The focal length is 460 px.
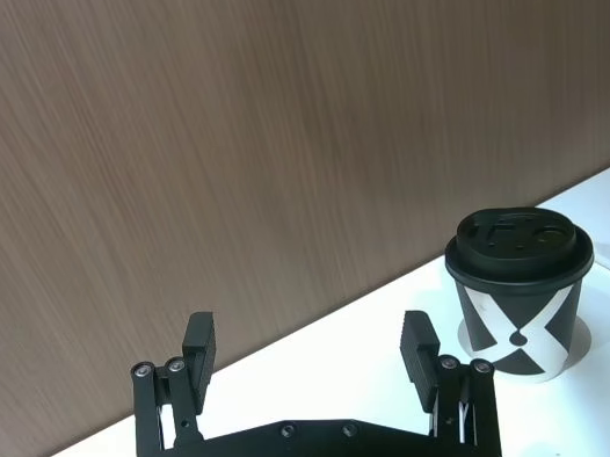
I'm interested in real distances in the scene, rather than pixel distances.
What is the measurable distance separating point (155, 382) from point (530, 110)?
19.70 inches

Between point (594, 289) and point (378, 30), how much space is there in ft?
0.96

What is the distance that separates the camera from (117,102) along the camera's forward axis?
325 millimetres

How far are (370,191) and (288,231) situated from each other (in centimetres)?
9.2

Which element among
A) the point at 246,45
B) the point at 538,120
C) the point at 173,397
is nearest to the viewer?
the point at 173,397

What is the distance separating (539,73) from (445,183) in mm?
161

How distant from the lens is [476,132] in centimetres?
48.4

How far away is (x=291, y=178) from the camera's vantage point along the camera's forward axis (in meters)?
0.40

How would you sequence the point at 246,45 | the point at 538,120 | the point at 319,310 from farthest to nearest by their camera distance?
the point at 538,120 > the point at 319,310 > the point at 246,45

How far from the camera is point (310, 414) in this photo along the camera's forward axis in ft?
1.13

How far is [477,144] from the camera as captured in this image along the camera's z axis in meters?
0.49

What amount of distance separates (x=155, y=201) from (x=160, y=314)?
99 millimetres

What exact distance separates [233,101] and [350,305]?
230 mm

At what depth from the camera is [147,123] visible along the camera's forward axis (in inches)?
13.29

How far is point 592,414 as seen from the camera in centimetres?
29.2

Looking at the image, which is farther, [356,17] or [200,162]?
[356,17]

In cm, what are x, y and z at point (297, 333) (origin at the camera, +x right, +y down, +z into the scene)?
(-0.8, 10.2, 44.3)

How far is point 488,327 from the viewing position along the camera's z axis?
1.012 feet

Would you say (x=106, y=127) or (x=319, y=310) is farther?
(x=319, y=310)

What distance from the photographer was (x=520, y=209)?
1.060 ft

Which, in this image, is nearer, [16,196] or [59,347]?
[16,196]

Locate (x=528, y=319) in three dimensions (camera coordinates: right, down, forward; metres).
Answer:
(0.141, 0.058, 0.291)

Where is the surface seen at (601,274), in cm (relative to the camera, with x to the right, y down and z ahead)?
(26.6, 4.1, 41.3)
